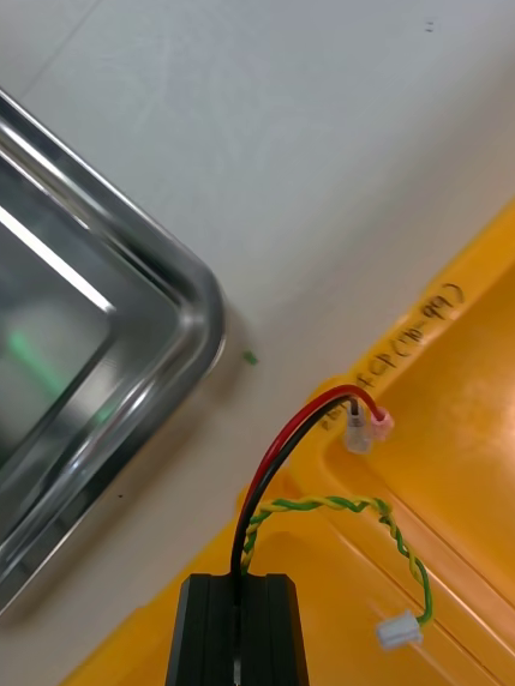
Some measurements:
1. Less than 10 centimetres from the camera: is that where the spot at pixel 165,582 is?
No
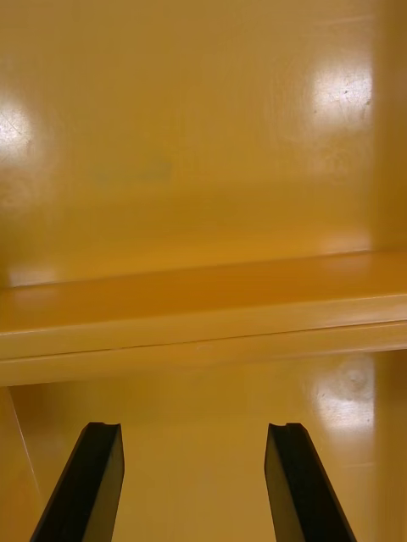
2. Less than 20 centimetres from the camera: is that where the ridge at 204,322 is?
Yes
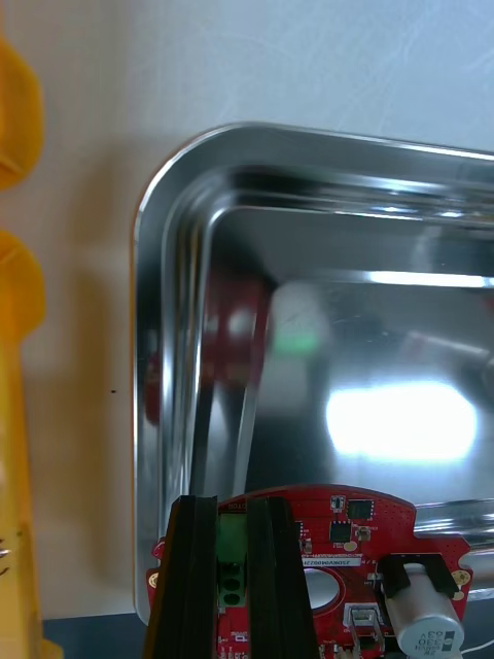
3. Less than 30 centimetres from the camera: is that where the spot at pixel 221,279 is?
Yes
